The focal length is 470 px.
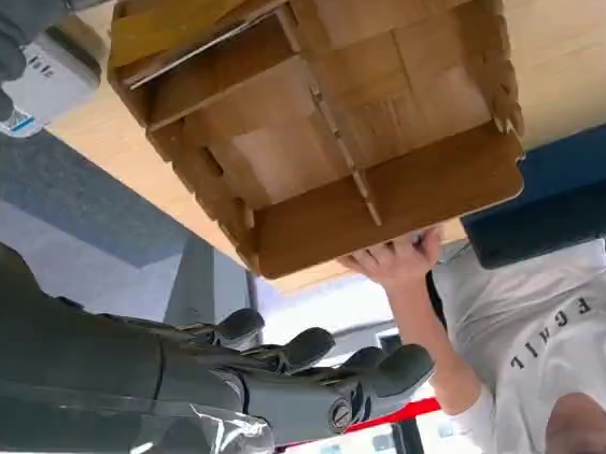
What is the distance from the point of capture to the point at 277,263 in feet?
1.169

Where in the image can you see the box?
(336, 119)

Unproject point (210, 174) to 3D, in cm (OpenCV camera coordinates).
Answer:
(-6.8, -3.8, 34.5)

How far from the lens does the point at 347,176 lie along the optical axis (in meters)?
0.360

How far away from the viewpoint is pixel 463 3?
0.889 feet

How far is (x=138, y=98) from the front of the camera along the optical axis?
0.931ft

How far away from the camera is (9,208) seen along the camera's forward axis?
1.581 meters

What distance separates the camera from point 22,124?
1.080ft

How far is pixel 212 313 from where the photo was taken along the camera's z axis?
1.339m

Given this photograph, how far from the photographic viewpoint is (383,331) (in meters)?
2.902
